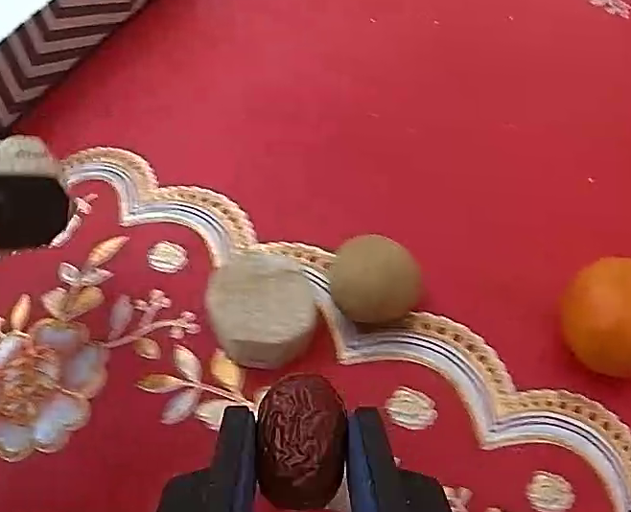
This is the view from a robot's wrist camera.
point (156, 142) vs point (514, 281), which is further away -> point (156, 142)
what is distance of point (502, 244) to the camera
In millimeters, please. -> 180
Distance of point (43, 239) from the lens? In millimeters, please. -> 137
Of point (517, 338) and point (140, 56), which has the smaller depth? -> point (517, 338)
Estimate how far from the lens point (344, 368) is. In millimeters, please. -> 160
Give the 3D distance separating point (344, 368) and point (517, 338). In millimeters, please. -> 50
